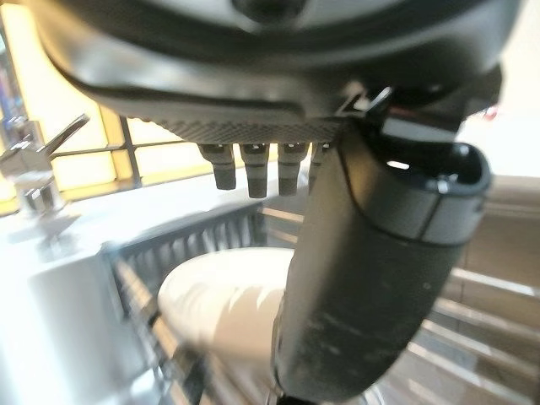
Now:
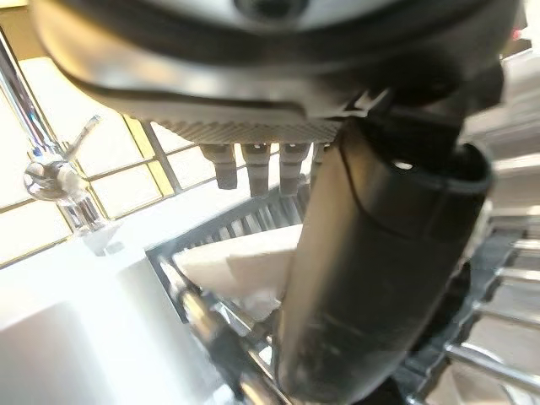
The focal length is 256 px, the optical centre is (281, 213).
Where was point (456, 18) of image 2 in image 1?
on the gripper
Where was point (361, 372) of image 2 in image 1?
on the gripper
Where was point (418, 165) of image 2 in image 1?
on the gripper
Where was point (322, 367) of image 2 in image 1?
on the gripper
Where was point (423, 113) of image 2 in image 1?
on the gripper
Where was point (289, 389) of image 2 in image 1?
on the gripper
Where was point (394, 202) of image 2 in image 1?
on the gripper
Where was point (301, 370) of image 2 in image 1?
on the gripper
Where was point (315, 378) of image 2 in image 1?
on the gripper
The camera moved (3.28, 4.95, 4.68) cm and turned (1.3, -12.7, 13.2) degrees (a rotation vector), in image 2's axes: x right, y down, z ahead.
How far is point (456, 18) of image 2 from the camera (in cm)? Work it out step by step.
In image 1: it moves with the camera, so can't triangulate
Depth by eye ≈ 3.9 cm
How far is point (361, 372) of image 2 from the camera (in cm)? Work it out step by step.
In image 1: it moves with the camera, so can't triangulate
Depth by eye ≈ 7.2 cm
